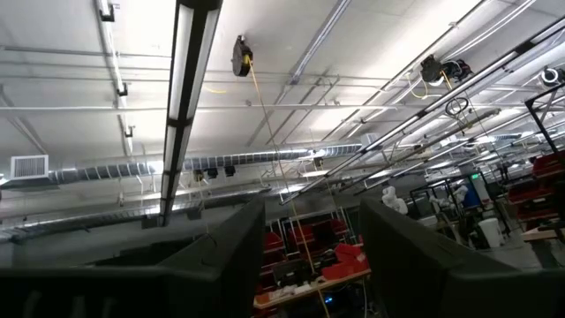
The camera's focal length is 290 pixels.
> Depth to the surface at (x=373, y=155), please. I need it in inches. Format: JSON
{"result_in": 188.4}
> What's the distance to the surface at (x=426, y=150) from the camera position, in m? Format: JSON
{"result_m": 4.681}
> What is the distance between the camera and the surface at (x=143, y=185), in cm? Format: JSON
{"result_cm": 373.3}
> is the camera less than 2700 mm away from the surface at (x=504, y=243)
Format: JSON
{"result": false}
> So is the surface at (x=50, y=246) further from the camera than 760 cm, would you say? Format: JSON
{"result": false}
